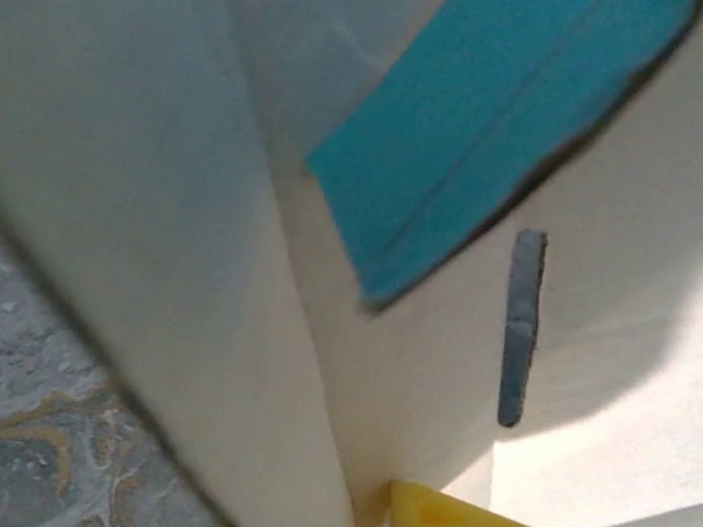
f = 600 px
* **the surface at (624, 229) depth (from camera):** 14 centimetres
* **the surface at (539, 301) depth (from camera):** 14 centimetres
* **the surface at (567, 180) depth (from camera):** 15 centimetres
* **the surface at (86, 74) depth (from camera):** 15 centimetres
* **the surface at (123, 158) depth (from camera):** 15 centimetres
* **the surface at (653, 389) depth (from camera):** 14 centimetres
